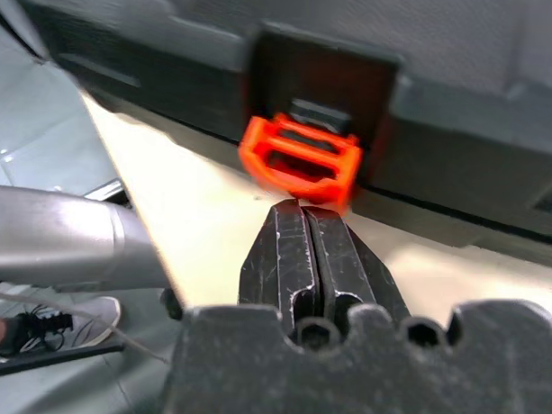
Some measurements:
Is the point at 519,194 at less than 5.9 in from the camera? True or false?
true
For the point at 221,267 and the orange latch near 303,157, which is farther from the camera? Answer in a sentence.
Between the orange latch near 303,157 and the point at 221,267, the one that lies farther from the camera is the point at 221,267.
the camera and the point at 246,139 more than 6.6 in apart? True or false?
false
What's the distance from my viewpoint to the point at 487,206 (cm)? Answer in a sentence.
Along the camera's viewing axis, the point at 487,206 is 8.2 cm out.
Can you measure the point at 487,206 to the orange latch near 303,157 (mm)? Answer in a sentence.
The distance separating the point at 487,206 and the orange latch near 303,157 is roughly 44 mm.
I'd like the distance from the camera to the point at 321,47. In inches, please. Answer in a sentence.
In camera coordinates, the point at 321,47 has a depth of 2.9 in.
